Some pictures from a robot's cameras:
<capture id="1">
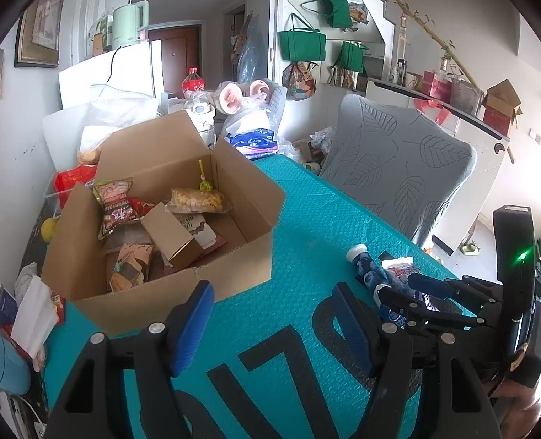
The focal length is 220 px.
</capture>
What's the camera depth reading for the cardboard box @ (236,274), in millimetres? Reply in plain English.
The camera sees the cardboard box @ (236,274) at a depth of 227 millimeters.

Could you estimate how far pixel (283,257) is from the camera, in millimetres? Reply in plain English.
In this image, the depth of pixel (283,257) is roughly 305 millimeters.

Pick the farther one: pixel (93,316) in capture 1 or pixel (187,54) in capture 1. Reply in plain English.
Between pixel (93,316) in capture 1 and pixel (187,54) in capture 1, the more distant from the lens is pixel (187,54) in capture 1.

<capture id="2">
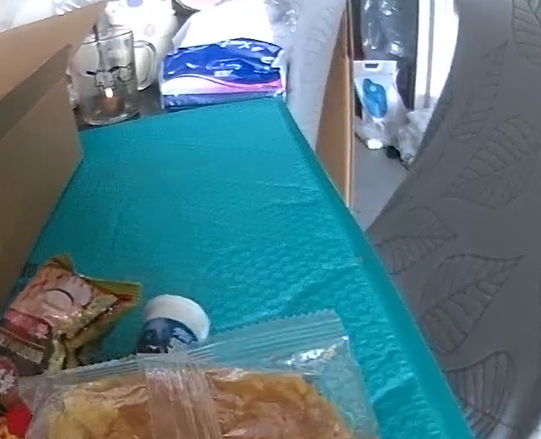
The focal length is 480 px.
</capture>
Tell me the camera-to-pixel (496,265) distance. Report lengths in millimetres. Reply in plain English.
Pixel (496,265) lies at roughly 403 millimeters from the camera.

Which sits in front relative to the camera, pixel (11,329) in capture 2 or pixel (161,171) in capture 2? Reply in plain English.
Looking at pixel (11,329) in capture 2 and pixel (161,171) in capture 2, the camera sits closer to pixel (11,329) in capture 2.

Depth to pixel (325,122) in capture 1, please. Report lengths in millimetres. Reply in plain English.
The distance between the lens and pixel (325,122) in capture 1 is 2219 millimeters.

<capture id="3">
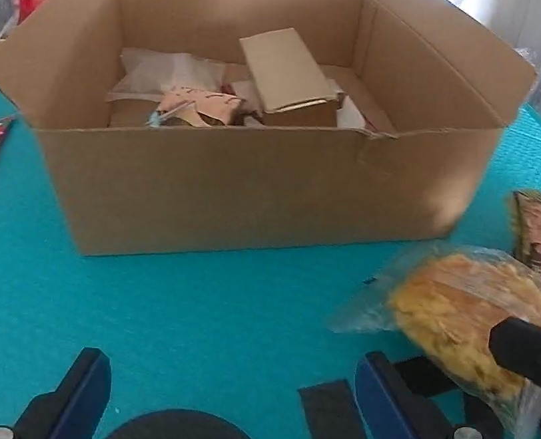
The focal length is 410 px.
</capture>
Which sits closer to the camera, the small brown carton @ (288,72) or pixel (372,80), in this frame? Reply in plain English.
Of the small brown carton @ (288,72) and pixel (372,80), the lower depth value goes to the small brown carton @ (288,72).

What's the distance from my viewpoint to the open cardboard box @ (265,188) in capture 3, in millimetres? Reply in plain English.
The open cardboard box @ (265,188) in capture 3 sits 187 millimeters from the camera.

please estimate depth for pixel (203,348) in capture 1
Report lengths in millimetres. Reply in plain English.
Relative to the camera, pixel (203,348) in capture 1 sits at a depth of 198 millimeters.

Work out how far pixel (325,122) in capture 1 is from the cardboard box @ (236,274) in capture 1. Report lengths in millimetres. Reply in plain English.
The direct distance between pixel (325,122) in capture 1 and the cardboard box @ (236,274) in capture 1 works out to 2390 millimeters.

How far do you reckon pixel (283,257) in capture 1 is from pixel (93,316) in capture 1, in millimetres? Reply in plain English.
The estimated distance from pixel (93,316) in capture 1 to pixel (283,257) in capture 1 is 257 millimeters.

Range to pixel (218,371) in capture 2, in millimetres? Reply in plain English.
Along the camera's viewing axis, pixel (218,371) in capture 2 is 105 millimeters out.

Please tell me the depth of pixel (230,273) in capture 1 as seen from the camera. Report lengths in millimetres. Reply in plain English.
Measured from the camera, pixel (230,273) in capture 1 is 218 millimeters away.

